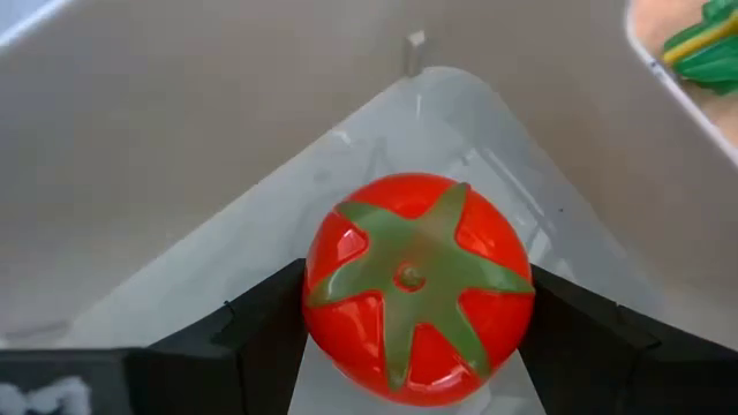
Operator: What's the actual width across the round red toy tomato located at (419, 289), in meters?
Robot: My estimate is 0.043 meters.
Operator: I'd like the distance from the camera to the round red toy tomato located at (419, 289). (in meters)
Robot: The depth is 0.067 meters.
